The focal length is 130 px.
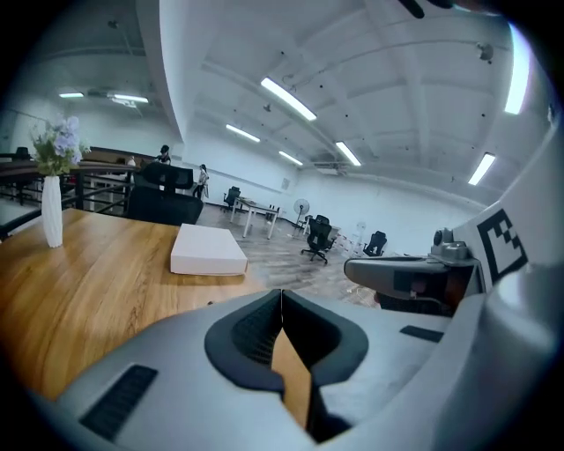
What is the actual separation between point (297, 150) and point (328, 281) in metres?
5.273

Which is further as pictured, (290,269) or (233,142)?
(233,142)

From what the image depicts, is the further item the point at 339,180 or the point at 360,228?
the point at 339,180

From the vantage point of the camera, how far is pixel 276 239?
12.584 ft

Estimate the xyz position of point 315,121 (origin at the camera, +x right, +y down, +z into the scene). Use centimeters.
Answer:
(103.5, -313.7, 331.4)

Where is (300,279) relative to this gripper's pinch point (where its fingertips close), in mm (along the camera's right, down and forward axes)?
(301, 812, 1979)

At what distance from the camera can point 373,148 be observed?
351.8 centimetres

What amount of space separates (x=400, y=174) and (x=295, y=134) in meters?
3.845

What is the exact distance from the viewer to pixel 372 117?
91.59 inches

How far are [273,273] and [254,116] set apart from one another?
4.669 metres

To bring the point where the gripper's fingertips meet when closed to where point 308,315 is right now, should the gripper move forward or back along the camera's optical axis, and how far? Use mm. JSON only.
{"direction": "back", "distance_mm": 38}

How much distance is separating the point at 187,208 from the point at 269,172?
5.683 m

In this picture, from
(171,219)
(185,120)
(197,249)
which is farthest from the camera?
(185,120)

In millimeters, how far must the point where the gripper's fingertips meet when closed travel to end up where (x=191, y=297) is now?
312

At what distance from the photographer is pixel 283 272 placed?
2144mm

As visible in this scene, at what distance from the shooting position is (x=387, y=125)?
2.322 meters

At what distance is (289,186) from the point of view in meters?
6.741

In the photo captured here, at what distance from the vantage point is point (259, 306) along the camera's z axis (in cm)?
7.9

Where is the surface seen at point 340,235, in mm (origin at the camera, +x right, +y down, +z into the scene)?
(2203, 323, 4704)

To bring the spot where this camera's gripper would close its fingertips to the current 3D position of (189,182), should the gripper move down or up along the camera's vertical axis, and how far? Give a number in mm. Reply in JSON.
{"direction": "up", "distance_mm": 349}

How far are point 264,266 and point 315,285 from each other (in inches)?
34.85

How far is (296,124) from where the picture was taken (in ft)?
11.688

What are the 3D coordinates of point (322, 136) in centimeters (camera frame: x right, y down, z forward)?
(131.7, -290.6, 372.8)

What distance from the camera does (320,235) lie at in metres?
2.714

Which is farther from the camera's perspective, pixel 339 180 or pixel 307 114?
pixel 339 180

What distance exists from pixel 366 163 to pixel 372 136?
107.5 cm

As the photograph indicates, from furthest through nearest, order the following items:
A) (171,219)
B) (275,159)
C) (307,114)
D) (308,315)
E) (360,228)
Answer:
(275,159), (360,228), (307,114), (171,219), (308,315)
